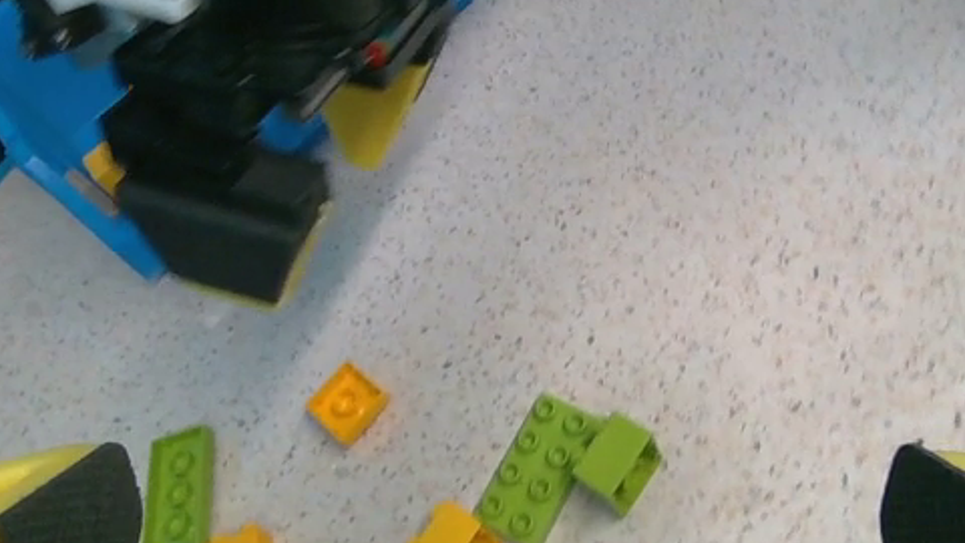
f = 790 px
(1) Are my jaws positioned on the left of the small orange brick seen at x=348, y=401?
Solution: no
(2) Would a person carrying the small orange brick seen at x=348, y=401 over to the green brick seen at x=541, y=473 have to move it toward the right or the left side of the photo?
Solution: right
